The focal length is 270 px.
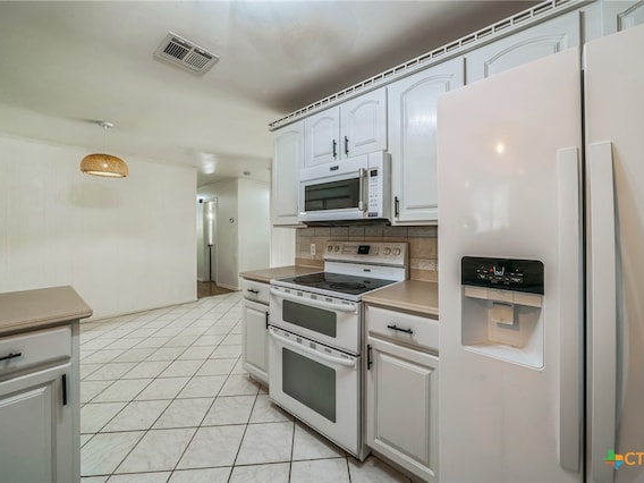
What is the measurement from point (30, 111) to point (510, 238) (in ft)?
13.0

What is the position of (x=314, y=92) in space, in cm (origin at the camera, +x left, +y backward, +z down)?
(5, -218, -121)

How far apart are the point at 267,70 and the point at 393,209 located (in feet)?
4.29

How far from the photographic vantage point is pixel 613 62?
0.66m

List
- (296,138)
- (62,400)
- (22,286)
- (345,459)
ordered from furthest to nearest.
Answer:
(22,286), (296,138), (345,459), (62,400)

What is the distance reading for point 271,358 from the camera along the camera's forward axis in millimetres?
1865

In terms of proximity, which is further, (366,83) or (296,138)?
(296,138)

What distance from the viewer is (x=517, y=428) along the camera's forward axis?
80 cm

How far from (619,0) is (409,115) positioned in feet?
2.89

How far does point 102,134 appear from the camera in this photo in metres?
3.28

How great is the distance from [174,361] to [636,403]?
313 cm

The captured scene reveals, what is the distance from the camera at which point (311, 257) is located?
8.46ft

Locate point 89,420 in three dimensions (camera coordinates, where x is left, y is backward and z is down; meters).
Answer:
(1.54, -1.89, 1.18)

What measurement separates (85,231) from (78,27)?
312cm

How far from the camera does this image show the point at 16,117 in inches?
111

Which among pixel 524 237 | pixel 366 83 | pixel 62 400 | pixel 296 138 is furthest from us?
pixel 296 138

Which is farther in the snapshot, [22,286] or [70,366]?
[22,286]

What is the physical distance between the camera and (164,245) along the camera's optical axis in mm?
4584

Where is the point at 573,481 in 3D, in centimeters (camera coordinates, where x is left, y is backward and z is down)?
(-71, -72, 67)

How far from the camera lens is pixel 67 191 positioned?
3679 millimetres

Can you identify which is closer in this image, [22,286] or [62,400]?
[62,400]

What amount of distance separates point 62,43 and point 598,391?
2933 millimetres

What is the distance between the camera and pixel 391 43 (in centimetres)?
159
